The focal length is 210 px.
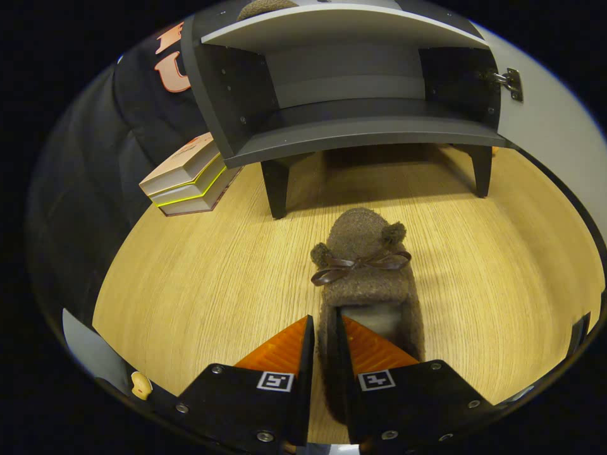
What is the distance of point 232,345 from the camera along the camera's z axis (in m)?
0.171

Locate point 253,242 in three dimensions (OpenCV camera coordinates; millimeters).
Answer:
(-67, 22, 273)

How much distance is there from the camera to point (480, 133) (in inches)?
5.79

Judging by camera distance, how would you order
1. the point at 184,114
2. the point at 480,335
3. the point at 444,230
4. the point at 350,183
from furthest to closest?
the point at 184,114, the point at 350,183, the point at 444,230, the point at 480,335

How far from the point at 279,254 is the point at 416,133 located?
21.6 centimetres

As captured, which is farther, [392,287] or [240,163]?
[240,163]

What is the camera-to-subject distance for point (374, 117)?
20.9 cm

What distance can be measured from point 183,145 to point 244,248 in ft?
2.633

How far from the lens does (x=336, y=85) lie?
33.8cm

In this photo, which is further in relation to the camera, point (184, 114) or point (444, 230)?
point (184, 114)

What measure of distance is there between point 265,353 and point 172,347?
0.194m

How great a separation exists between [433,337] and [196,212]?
1.429 feet

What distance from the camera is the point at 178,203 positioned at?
0.363 metres

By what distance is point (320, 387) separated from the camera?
12.3 cm

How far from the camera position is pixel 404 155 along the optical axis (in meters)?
0.352

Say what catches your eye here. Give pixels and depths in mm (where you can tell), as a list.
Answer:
- brown fuzzy slipper (364,265)
- small pale knob (141,385)
- black cloth wall (83,190)
- wooden floor (197,284): 243 mm
- dark grey shoe cabinet (355,126): 190 mm

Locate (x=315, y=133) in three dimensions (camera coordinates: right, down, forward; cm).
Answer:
(1.1, -11.2, 19.3)

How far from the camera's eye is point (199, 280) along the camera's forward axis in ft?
0.815
